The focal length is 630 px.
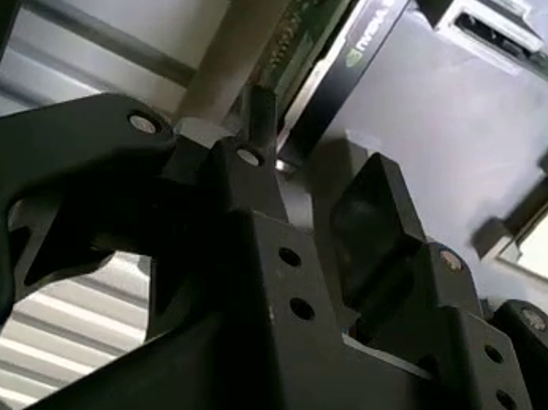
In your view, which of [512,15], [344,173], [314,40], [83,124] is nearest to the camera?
[83,124]

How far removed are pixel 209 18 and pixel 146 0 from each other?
0.077ft

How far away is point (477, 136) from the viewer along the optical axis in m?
0.247

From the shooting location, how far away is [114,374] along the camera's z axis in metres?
0.069

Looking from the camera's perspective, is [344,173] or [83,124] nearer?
[83,124]

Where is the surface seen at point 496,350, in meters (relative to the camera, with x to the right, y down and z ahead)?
(0.033, 0.022, 0.094)

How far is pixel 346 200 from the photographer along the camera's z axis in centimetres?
15.2

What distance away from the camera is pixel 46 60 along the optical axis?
0.237 meters

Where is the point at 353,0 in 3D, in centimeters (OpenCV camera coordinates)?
(1.9, -4.8, 14.5)

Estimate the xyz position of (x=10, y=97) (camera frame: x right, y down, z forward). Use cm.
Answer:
(-10.3, -4.2, 24.6)

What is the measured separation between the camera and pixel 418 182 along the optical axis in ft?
0.853

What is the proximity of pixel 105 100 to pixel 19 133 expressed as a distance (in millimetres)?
20

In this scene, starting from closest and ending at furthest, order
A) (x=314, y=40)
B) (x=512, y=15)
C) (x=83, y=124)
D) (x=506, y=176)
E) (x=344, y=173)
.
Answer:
(x=83, y=124) → (x=314, y=40) → (x=512, y=15) → (x=344, y=173) → (x=506, y=176)

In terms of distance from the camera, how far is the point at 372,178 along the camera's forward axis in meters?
0.145

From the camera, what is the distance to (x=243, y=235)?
0.296ft

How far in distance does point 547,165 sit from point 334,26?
0.479 feet

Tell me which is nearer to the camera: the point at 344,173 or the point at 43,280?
the point at 43,280

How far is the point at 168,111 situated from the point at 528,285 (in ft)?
0.600

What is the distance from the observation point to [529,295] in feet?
0.970

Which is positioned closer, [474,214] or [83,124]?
[83,124]

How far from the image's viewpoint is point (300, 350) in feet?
0.238

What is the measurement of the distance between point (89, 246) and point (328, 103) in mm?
78

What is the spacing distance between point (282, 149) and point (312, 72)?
0.92 inches
